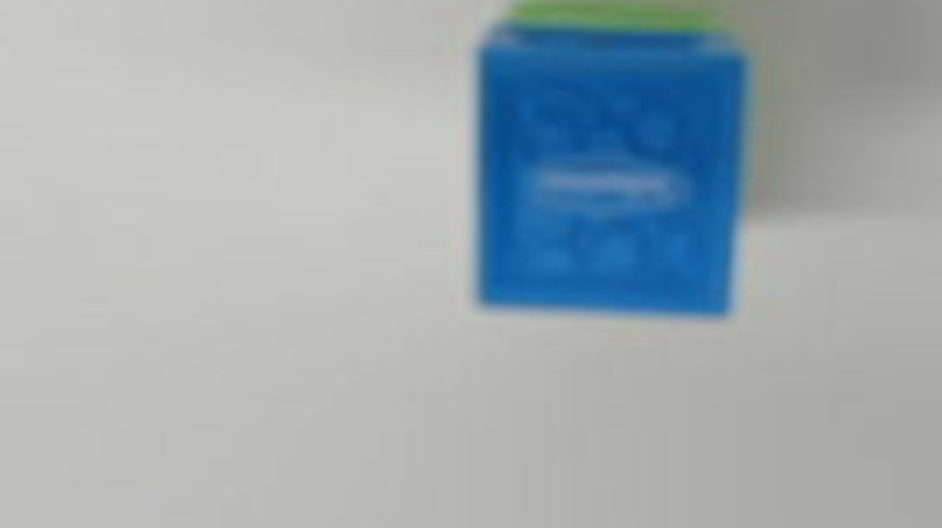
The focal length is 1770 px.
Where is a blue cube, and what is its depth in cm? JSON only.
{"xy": [607, 124], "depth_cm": 35.6}
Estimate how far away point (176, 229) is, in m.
0.468
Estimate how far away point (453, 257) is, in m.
0.468
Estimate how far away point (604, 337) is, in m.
0.473
